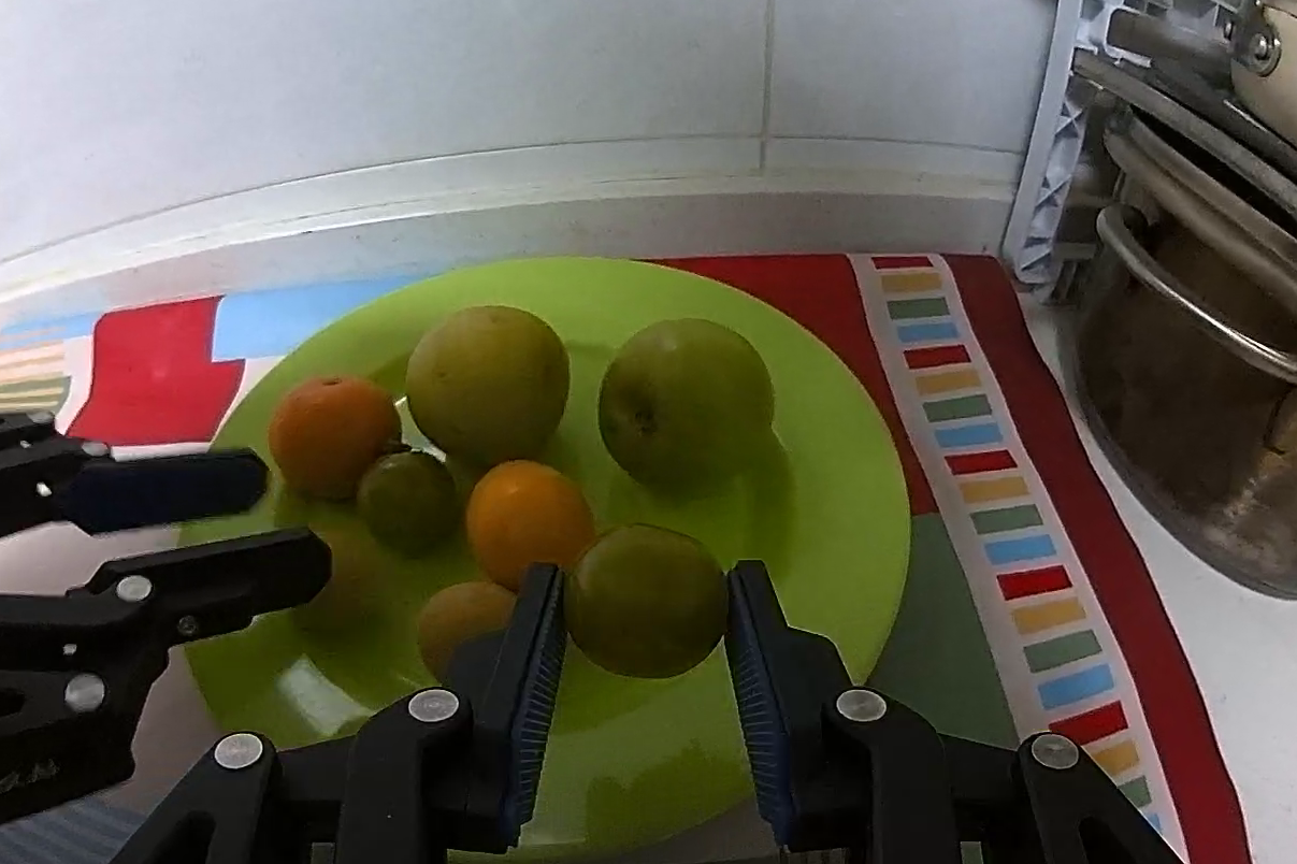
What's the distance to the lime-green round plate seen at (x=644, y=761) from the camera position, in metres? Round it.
0.13 metres

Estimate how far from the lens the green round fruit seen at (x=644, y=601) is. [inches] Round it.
4 inches

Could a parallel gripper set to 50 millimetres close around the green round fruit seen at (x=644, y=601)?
Yes

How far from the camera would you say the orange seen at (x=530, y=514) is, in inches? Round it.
6 inches

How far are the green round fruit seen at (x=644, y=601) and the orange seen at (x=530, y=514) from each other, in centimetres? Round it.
6 centimetres

